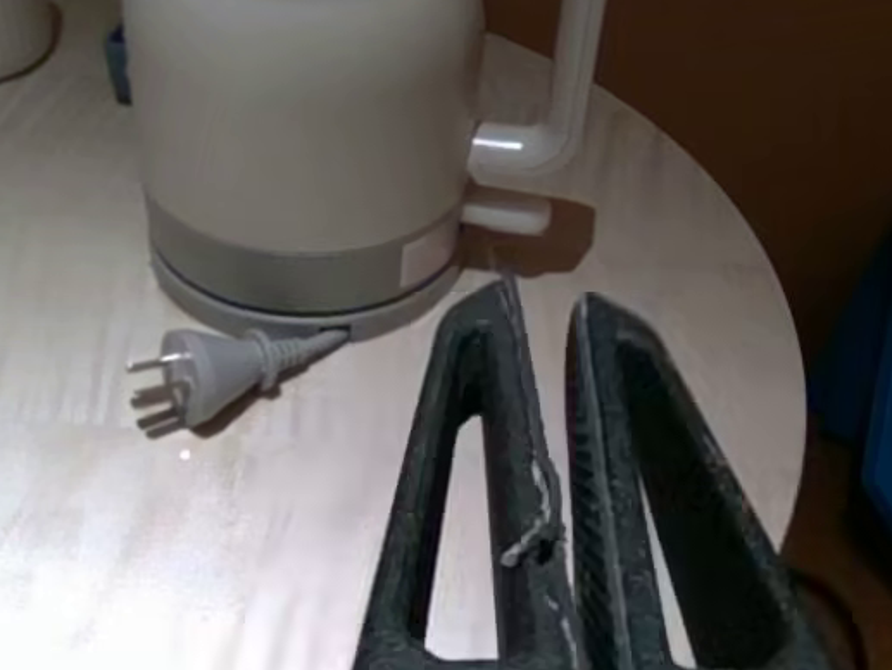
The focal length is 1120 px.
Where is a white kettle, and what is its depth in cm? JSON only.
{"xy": [301, 0], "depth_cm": 35.1}
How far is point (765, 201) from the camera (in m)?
0.803
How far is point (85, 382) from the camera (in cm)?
41.7
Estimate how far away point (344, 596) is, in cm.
36.6
